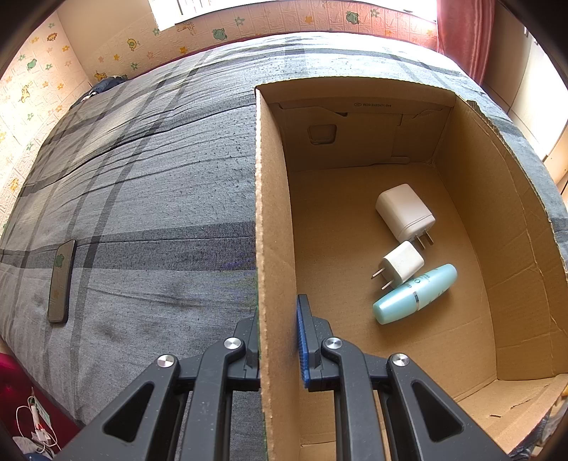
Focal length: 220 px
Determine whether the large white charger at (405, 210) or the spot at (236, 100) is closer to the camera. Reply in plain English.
The large white charger at (405, 210) is the nearer one.
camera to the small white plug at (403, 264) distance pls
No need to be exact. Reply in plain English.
Approximately 16 centimeters.
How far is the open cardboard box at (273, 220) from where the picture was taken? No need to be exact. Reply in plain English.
The depth is 11 centimeters.
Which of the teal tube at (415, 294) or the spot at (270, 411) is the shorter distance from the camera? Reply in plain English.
The spot at (270, 411), it seems.
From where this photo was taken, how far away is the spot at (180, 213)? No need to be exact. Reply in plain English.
Roughly 25 centimeters from the viewpoint.
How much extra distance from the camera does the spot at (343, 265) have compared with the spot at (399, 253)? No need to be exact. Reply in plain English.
That's about 3 centimeters.
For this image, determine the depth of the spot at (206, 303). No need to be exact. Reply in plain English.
Looks like 19 centimeters.
